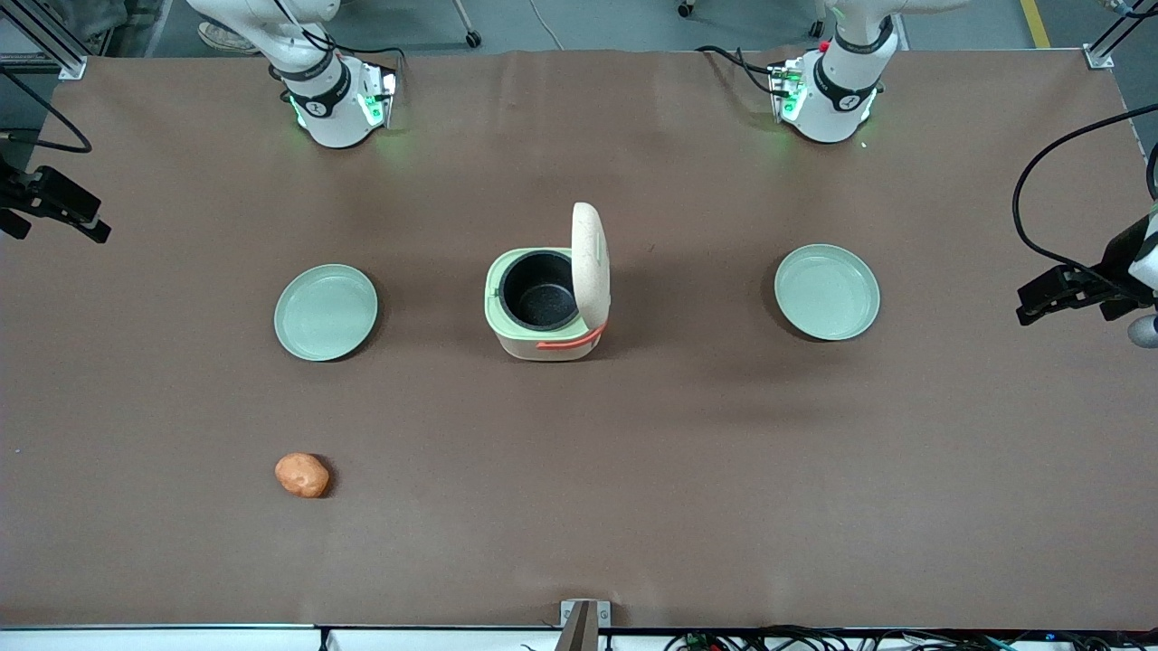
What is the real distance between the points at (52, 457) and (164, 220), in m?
0.49
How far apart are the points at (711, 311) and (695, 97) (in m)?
0.52
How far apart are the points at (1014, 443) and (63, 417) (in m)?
1.71
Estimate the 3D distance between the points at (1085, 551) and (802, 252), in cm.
67.3
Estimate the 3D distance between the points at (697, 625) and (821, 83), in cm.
101.8
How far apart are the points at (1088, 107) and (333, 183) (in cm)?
165.0
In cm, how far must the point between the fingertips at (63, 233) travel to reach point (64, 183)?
11.0
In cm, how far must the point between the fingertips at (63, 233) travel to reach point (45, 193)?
11.8
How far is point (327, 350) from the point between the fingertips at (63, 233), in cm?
49.9
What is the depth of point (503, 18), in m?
2.50
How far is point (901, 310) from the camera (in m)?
1.14
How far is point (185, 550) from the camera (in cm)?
101.0
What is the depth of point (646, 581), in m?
0.98
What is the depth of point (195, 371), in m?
1.12
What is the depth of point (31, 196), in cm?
59.3
